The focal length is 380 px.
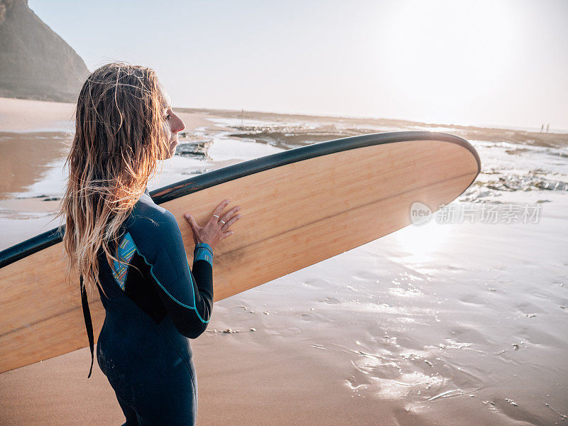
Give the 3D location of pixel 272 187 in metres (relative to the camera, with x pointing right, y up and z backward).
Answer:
(-0.06, 0.13, -1.95)

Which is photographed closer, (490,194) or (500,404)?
(500,404)

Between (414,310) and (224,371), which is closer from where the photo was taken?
(224,371)

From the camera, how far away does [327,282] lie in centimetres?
343

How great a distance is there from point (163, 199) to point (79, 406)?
4.26 ft

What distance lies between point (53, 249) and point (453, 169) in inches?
103

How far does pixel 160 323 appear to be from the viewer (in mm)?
1071

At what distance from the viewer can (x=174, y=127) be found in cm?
118

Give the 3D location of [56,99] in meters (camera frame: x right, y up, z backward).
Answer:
(-34.82, 17.33, -57.56)

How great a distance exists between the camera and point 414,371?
2240mm

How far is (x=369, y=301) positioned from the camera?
307cm

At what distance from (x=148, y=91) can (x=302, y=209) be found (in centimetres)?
127

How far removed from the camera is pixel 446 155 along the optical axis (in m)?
2.71

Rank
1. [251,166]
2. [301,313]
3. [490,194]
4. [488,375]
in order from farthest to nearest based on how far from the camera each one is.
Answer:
[490,194], [301,313], [488,375], [251,166]

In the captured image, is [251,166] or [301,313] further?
[301,313]

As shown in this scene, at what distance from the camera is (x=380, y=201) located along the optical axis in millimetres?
2479

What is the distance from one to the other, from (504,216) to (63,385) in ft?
19.5

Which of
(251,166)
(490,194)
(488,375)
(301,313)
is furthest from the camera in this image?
(490,194)

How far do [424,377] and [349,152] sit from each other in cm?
138

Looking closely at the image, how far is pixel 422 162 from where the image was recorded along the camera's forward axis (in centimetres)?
258

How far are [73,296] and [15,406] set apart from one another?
0.79 metres

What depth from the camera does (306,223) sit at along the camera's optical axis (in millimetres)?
2201

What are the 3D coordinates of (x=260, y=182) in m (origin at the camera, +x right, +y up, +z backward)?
(-0.12, 0.15, -1.90)
